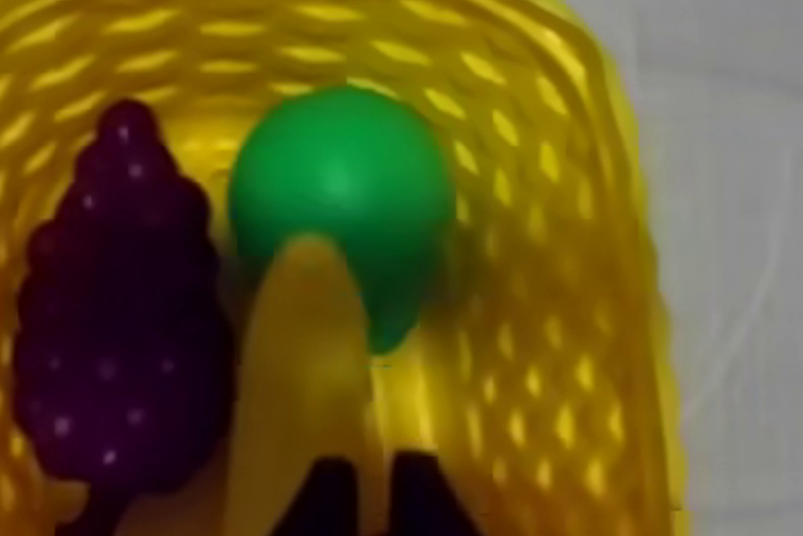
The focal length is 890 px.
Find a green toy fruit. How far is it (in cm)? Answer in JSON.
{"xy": [343, 179], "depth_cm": 23.6}
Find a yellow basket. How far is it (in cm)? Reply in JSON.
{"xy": [211, 17], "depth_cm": 22.4}
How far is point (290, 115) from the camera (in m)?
0.24
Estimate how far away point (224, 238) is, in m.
0.27
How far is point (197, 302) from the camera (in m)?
0.23
